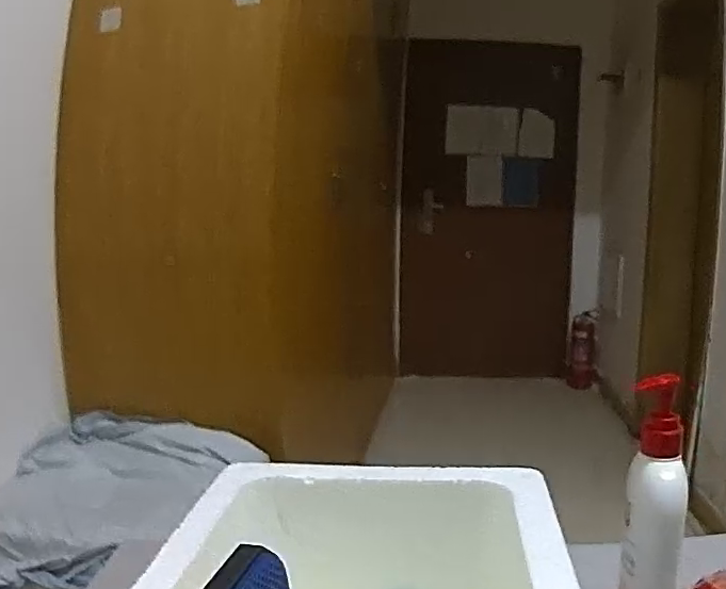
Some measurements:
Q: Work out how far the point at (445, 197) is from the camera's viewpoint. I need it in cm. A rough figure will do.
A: 391 cm
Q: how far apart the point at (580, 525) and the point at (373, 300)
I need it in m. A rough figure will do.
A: 1.45 m
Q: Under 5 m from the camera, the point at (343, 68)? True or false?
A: true
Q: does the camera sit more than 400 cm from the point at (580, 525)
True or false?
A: false
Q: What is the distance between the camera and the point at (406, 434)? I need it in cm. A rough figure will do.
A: 304 cm
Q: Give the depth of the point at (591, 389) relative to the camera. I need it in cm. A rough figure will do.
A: 366 cm
